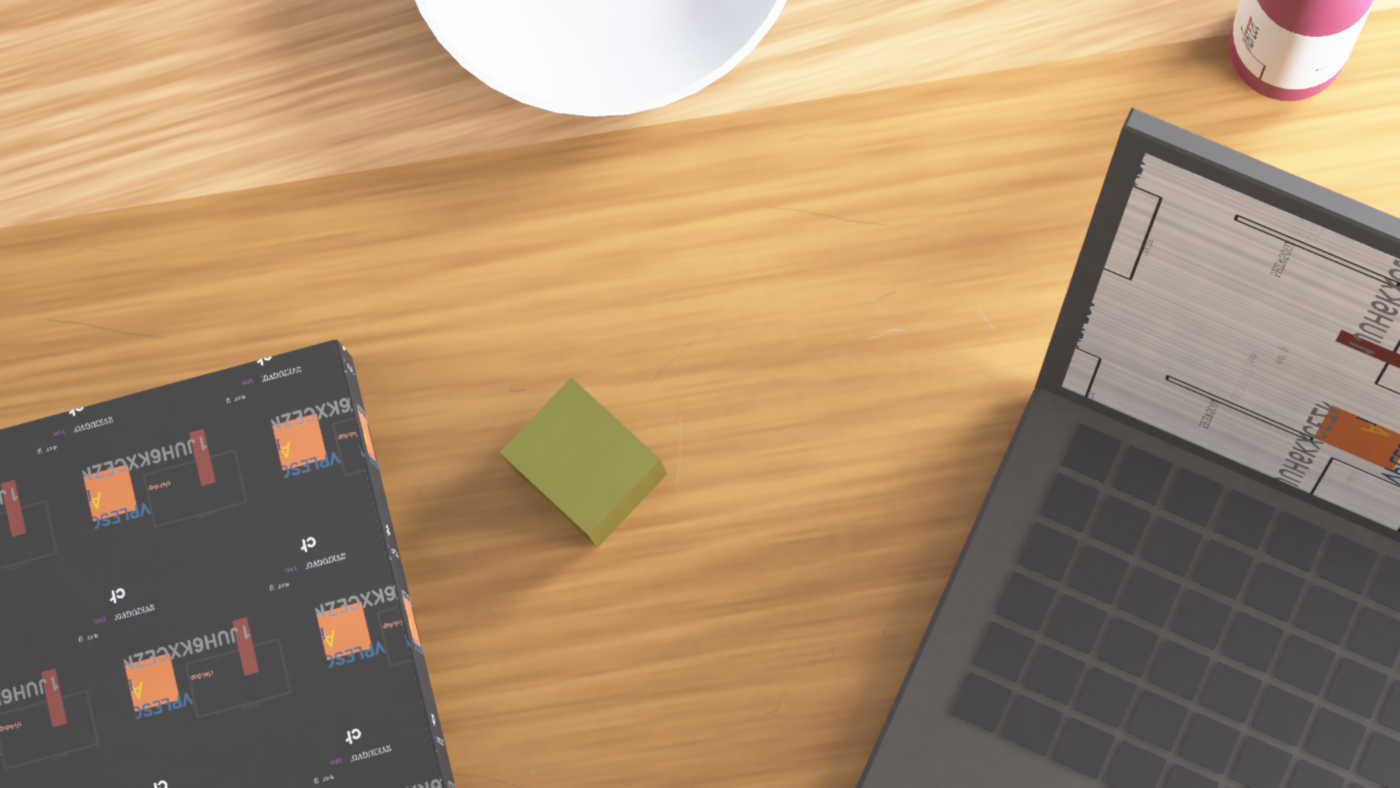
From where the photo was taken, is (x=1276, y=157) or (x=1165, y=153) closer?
(x=1165, y=153)

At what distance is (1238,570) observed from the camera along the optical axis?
1036mm

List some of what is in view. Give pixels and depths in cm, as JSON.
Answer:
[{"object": "block", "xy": [584, 462], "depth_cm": 104.1}]

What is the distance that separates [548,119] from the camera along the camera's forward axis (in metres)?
1.099

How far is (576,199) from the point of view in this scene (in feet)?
3.581

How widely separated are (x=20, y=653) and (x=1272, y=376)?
0.435 metres

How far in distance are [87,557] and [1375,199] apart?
471mm

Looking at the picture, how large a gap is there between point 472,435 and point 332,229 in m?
0.093

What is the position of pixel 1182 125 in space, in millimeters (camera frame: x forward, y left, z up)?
(1082, -173, 96)

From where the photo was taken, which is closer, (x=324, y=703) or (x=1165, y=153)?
(x=1165, y=153)

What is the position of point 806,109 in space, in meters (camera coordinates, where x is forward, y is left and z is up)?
(1.093, -0.039, 0.103)

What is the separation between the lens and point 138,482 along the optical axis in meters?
1.051

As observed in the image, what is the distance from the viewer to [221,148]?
3.624ft

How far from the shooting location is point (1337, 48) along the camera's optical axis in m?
1.029

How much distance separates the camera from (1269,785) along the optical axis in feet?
3.350

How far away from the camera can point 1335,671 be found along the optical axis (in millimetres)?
1028

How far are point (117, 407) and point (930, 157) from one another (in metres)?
0.302
